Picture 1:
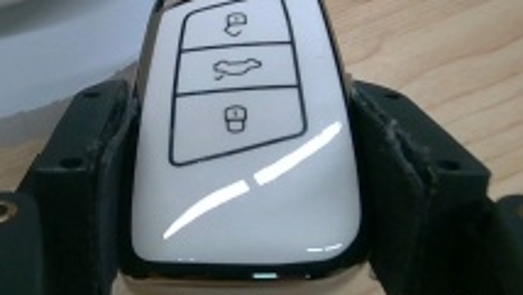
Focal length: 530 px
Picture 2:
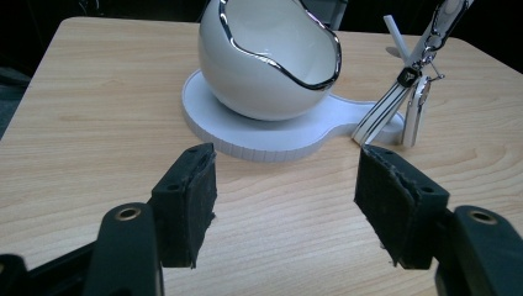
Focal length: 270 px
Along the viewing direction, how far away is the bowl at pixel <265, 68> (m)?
0.202 metres
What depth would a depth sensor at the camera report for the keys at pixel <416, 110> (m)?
0.253 metres
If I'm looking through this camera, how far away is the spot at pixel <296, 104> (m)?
0.230 metres
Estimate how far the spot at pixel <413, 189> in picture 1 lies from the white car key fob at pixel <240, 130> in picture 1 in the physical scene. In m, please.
0.028 metres
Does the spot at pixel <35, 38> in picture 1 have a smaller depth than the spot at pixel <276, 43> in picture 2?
Yep
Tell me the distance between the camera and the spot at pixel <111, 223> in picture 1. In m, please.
0.080 metres
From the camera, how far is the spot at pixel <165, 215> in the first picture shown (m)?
0.081 metres
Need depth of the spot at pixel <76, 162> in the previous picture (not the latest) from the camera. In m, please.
0.072 metres
